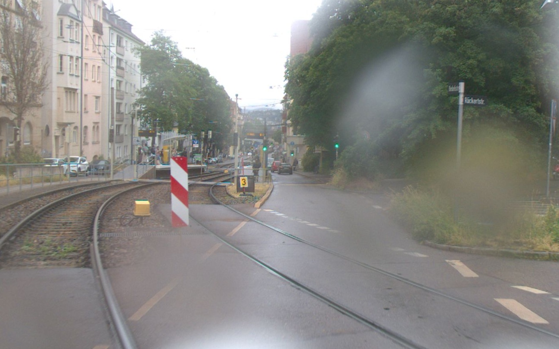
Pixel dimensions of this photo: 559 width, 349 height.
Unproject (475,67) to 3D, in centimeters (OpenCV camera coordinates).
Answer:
(827, -432, 2885)

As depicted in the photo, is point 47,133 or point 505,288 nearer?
point 505,288

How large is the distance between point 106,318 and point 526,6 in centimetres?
2754

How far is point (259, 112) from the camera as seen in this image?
1046cm

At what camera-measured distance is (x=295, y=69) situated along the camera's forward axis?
55.4 m

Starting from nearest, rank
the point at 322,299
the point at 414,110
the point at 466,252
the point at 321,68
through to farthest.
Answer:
the point at 322,299 → the point at 466,252 → the point at 414,110 → the point at 321,68

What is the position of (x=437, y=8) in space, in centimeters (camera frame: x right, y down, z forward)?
(682, -682, 2954)

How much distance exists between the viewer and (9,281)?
25.5 ft

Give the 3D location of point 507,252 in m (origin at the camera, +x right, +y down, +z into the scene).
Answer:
(3.69, 1.20, 11.12)

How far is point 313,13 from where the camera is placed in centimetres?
5496

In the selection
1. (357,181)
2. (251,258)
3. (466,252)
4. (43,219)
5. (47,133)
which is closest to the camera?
(251,258)

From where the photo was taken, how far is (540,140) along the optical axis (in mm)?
36638

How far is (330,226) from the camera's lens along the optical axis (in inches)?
591

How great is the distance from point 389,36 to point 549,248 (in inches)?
921

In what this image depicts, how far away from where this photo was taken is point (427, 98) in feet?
102

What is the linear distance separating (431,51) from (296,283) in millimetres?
24104

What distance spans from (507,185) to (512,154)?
396cm

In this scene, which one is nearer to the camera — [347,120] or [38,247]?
[38,247]

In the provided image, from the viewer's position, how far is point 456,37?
3051cm

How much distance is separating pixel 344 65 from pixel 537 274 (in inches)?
1643

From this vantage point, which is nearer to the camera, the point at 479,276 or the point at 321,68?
the point at 479,276

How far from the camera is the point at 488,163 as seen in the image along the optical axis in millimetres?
31275

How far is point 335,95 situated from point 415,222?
121ft
